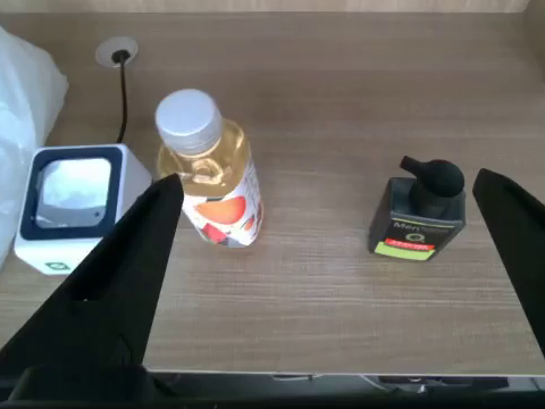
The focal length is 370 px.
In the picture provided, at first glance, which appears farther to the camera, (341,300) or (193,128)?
(341,300)

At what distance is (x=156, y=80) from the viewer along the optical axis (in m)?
0.49

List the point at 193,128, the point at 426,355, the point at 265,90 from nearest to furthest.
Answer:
the point at 193,128, the point at 426,355, the point at 265,90

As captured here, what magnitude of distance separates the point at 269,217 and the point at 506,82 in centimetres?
35.9

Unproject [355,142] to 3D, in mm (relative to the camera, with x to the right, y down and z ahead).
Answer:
(101, -74, 434)

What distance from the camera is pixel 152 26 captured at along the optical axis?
528 mm

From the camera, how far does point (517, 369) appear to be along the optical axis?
1.069 ft

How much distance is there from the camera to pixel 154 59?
0.51 metres

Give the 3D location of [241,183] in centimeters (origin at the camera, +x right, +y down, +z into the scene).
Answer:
(-2.2, -1.6, 28.5)

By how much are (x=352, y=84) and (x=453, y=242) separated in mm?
233

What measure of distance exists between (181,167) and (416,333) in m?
0.26

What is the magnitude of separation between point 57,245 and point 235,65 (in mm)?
304

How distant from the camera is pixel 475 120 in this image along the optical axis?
0.44m

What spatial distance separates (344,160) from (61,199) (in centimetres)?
29.3

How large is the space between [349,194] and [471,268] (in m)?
0.15

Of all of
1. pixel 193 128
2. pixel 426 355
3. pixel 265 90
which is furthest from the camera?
pixel 265 90

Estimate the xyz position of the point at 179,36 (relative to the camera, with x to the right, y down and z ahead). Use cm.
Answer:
(-12.6, -23.3, 51.9)

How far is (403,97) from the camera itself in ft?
1.50

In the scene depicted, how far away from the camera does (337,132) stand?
44.1 cm

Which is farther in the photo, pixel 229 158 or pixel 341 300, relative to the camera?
pixel 341 300

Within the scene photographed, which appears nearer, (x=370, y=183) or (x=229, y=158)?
(x=229, y=158)

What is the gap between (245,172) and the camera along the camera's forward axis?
0.28 metres

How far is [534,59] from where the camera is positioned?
0.47m
